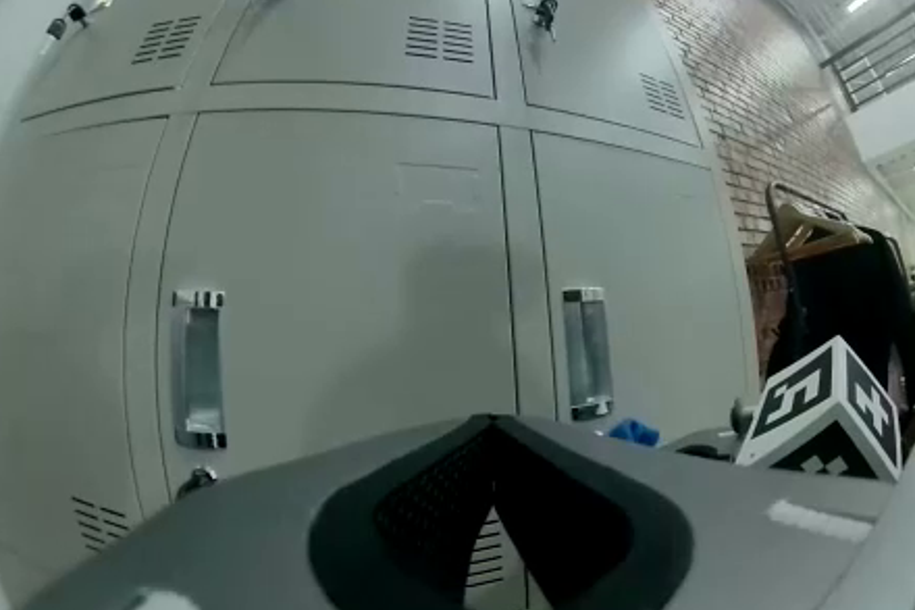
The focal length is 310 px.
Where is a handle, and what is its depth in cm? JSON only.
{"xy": [583, 305], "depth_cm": 25.3}
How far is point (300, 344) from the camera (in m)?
0.19
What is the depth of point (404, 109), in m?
0.25
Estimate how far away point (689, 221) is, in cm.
31.8
